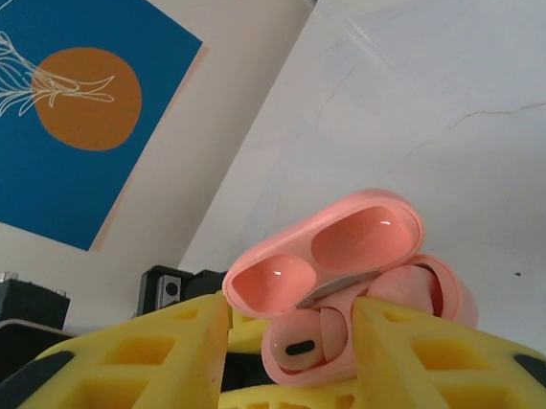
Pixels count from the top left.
Before I go further, how long is the earbud at 308,337 in cm? No need to be exact. Answer in a sentence.
Answer: Tip to tip, the earbud at 308,337 measures about 2 cm.
Let me know the depth of the earbud at 308,337. Answer in cm. No need to be exact. Answer in a sentence.
Answer: Seen from the camera, the earbud at 308,337 lies at a depth of 10 cm.
